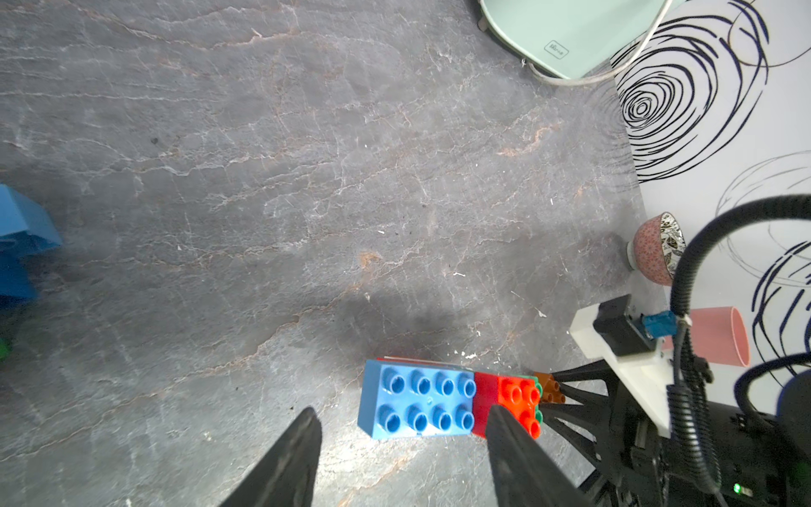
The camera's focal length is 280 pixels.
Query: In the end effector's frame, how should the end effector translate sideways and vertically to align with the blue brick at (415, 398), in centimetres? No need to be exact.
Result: right by 1, down by 4
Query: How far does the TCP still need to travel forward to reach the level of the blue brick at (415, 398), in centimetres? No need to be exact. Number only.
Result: 4
